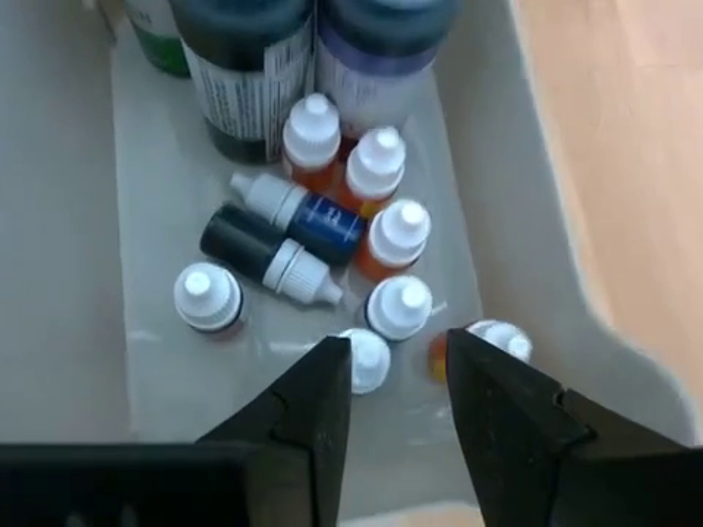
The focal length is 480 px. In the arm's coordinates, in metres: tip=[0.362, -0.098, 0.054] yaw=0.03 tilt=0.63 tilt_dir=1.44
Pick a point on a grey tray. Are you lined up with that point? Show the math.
Grey tray: at (15, 220)
Where the gripper would land if it went straight down: (376, 355)
Error right in the image ~ -0.086 m
Error up in the image ~ 0.026 m
Image right, in the arm's axes = (cos(yaw), sin(yaw)) = (cos(0.03), sin(0.03)) = (1.000, 0.030)
Image up, in the arm's axes = (-sin(yaw), cos(yaw)) = (-0.030, 1.000)
Move = error right * image right + error up * image up = -0.086 * (1.000, 0.030) + 0.026 * (-0.030, 1.000) = (-0.087, 0.023) m
Target = tip + move = (0.362, -0.098) + (-0.087, 0.023) = (0.275, -0.075) m
Distance to move = sqrt((-0.087)**2 + 0.023**2) = 0.090 m
Lined up (within 0.02 m)? 0.090 >= 0.02, so no
